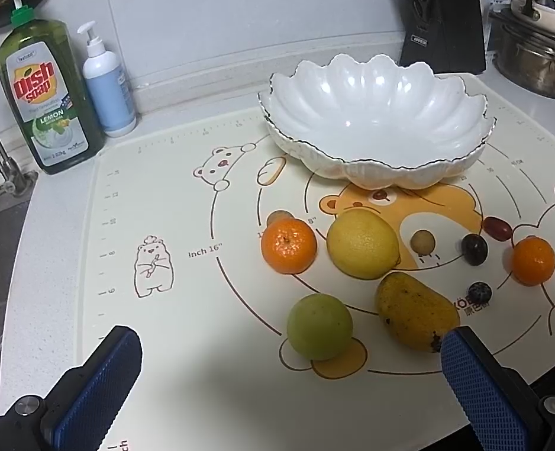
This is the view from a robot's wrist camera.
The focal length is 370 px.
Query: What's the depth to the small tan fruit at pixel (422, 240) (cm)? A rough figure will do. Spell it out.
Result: Thirty-one centimetres.
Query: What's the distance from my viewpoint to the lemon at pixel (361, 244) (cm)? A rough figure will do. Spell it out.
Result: Twenty-eight centimetres.
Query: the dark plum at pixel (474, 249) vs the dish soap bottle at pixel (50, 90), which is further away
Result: The dish soap bottle.
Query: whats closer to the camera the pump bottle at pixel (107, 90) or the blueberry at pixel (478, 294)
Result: The blueberry.
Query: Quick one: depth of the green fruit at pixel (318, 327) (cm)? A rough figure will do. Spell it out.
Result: Twenty-four centimetres.
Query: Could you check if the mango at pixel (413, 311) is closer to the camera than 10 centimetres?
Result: No.
